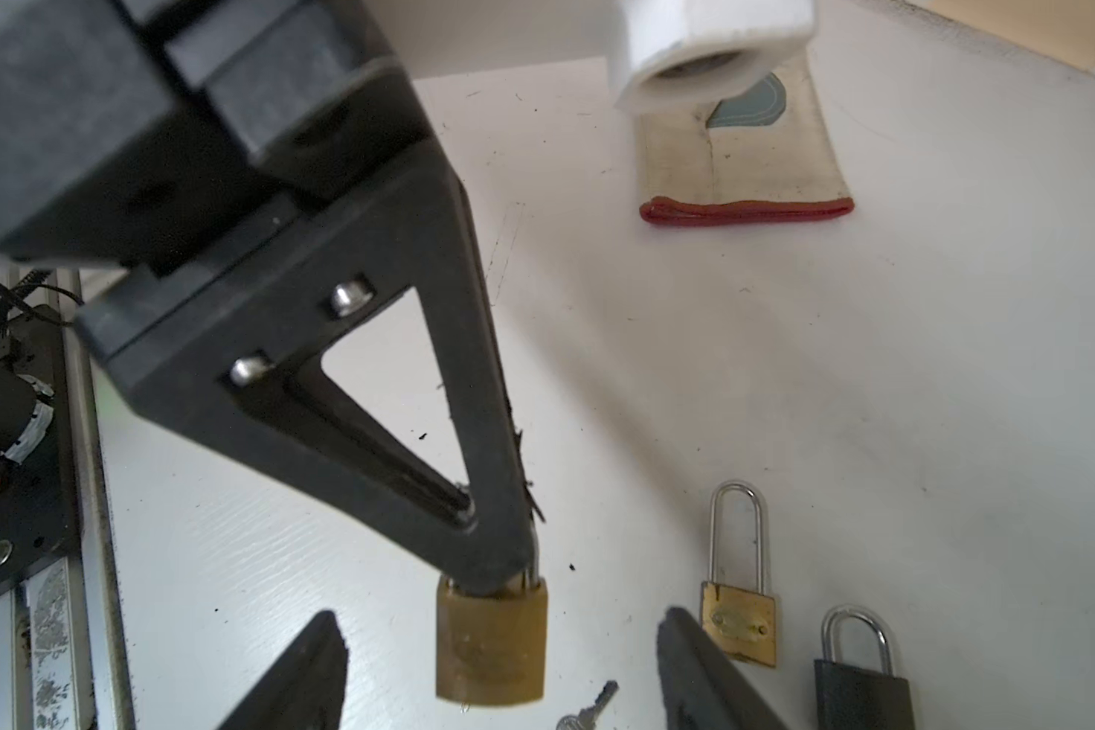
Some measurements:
> Does the silver key located at (576,725) fail to be farther from the lens than the brass padlock located at (492,632)? Format: JSON
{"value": "no"}
> Considering only the brass padlock located at (492,632) and the silver key located at (576,725), is the silver key located at (576,725) in the background or the foreground? Format: JSON
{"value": "the background"}
